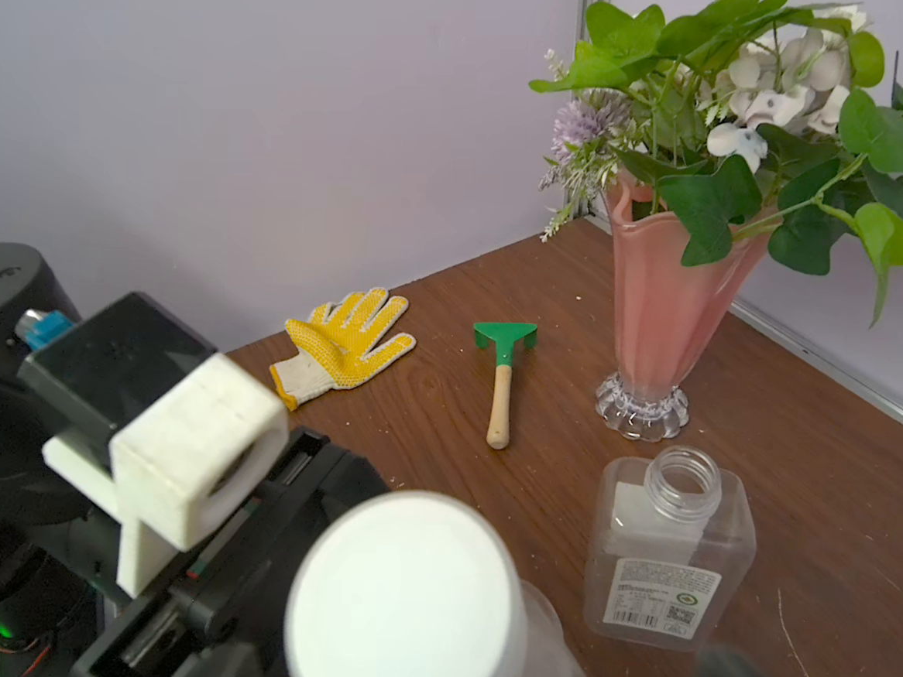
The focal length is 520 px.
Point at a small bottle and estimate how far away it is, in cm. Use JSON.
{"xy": [671, 557], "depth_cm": 31.1}
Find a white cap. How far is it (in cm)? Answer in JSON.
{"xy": [407, 602], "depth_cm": 7.7}
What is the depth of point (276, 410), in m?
0.124
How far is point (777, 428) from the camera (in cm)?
52.5
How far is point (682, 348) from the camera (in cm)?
46.1
